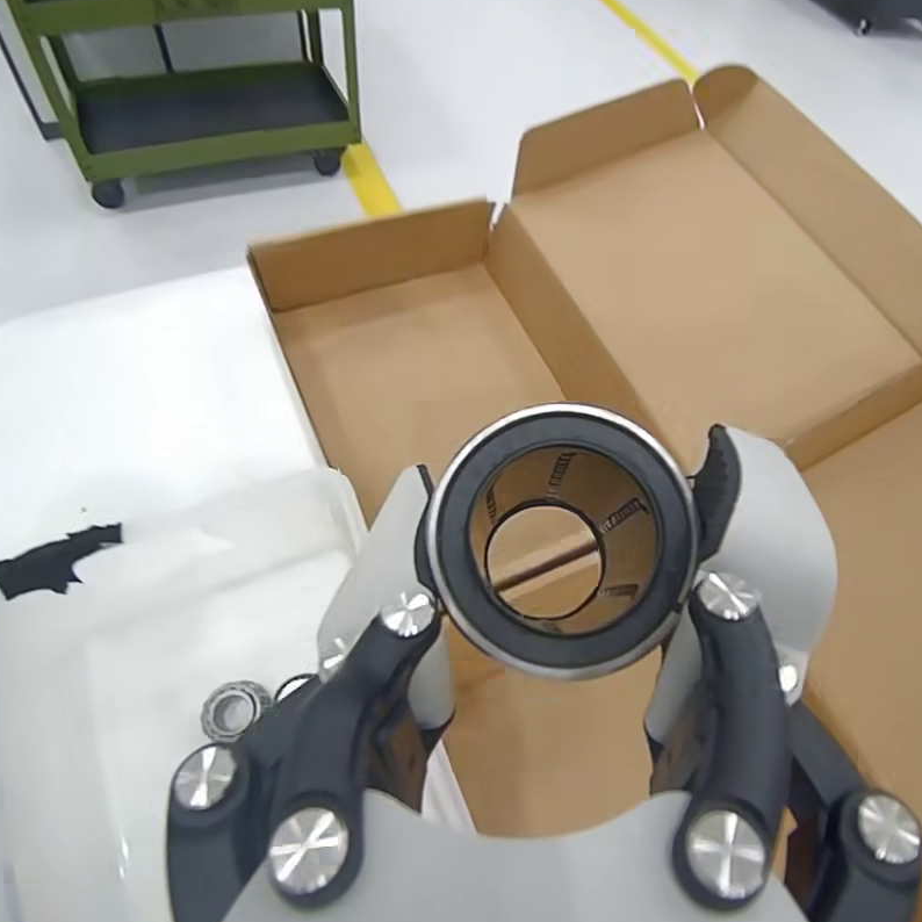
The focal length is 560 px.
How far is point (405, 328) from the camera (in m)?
0.48
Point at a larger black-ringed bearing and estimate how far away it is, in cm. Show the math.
Location: (584, 461)
Edges: (508, 665), (614, 414)
Size in pixels = √((614 - 508)² + (665 - 414)²) = 272 px
Real size ≈ 4.9 cm
Distance = focal length · real size / size in pixels = 560 · 4.9 / 272 = 10.1 cm
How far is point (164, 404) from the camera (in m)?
0.42
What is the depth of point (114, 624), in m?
0.34
